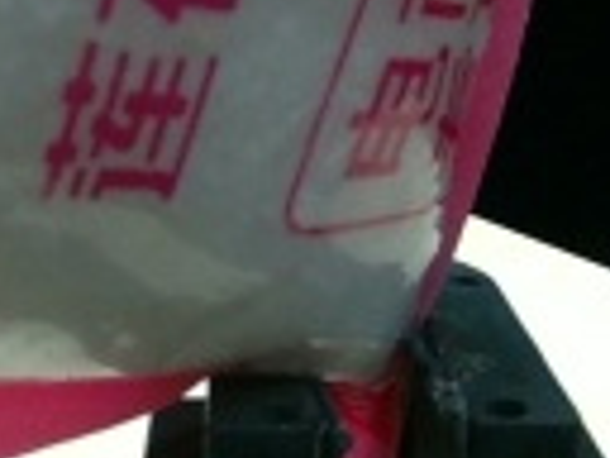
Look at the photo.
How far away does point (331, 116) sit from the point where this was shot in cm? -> approx. 7 cm
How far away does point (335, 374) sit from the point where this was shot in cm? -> approx. 9 cm
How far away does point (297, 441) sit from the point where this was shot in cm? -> approx. 8 cm
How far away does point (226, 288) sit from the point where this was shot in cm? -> approx. 8 cm
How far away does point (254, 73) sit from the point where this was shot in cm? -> approx. 7 cm
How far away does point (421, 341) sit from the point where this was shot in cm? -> approx. 9 cm
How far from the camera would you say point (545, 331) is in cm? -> approx. 30 cm
